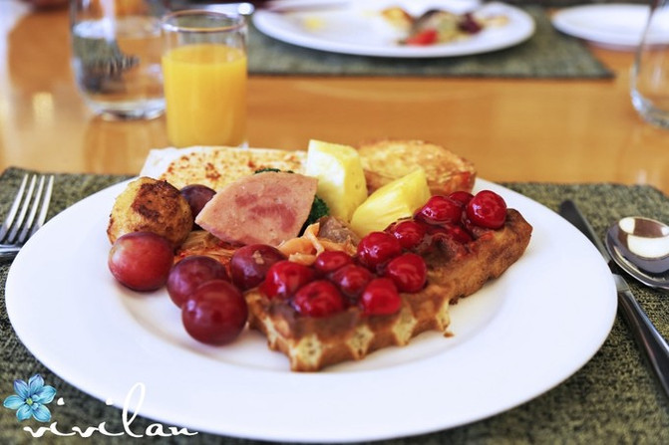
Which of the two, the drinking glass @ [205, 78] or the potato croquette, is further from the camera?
The drinking glass is more distant.
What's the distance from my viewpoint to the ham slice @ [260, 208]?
Depth: 55.8 cm.
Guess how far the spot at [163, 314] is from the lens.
Somewhere near 51.2 cm.
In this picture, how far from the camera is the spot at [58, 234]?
Maybe 55.4 cm.
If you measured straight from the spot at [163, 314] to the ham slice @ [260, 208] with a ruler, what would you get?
Around 7.9 cm, point to point.
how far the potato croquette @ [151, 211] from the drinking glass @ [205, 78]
Close to 18.7 cm.
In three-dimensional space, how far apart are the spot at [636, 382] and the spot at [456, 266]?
Somewhere around 9.5 cm.
